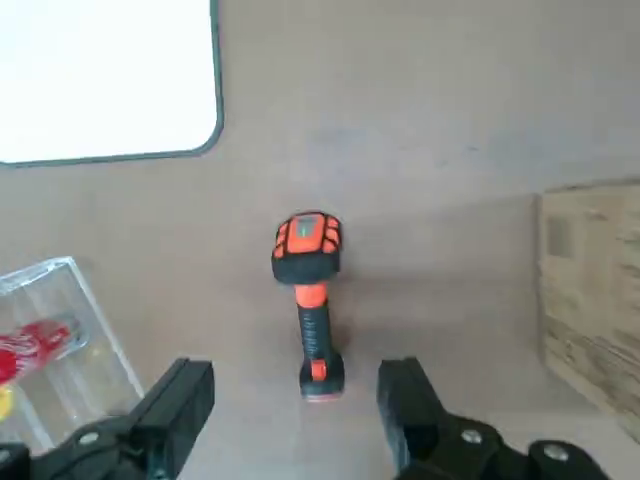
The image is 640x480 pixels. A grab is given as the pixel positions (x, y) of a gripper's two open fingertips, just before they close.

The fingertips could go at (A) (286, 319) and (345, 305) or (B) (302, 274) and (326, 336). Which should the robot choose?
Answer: A

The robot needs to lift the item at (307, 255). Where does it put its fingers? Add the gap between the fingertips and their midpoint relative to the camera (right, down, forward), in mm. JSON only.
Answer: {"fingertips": [[290, 311], [339, 305]], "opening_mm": 53, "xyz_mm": [-9, 69, 416]}

